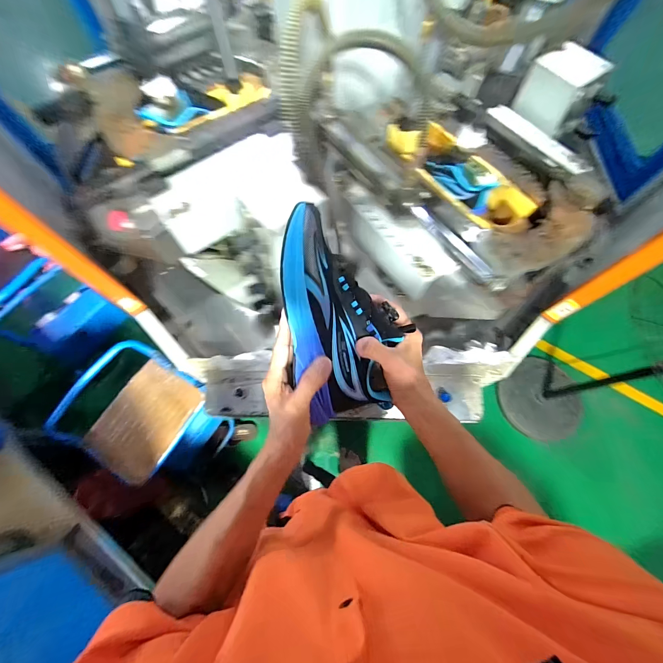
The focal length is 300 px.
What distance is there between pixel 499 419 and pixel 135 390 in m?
1.619

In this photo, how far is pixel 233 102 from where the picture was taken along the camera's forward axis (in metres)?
0.753

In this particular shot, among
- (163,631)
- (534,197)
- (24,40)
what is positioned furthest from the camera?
(24,40)

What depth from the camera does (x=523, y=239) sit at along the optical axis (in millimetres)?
626

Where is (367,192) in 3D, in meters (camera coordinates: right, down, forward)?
(0.085, -0.330, 0.720)

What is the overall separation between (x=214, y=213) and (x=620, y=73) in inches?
67.28

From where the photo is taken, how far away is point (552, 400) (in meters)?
1.526

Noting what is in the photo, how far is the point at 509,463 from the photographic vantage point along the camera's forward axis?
1.569 m

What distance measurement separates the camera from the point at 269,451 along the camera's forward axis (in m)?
0.343

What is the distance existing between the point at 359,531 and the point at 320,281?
0.272m

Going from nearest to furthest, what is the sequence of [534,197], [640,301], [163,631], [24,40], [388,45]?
1. [163,631]
2. [388,45]
3. [534,197]
4. [640,301]
5. [24,40]

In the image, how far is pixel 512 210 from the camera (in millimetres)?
745

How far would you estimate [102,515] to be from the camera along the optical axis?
1.224m

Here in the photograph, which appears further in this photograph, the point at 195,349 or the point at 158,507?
the point at 158,507

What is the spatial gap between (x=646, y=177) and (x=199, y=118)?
45.70 inches

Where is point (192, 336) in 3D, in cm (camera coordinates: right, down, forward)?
(-40.3, 1.5, 88.2)

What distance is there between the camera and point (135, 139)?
2.202ft

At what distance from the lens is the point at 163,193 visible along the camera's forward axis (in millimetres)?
652

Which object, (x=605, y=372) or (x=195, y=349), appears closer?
(x=195, y=349)

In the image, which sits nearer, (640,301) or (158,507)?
(640,301)

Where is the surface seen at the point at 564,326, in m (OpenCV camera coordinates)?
(1.267, -0.028, 1.653)

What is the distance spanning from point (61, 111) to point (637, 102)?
1872 millimetres

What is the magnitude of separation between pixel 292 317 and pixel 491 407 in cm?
153.7
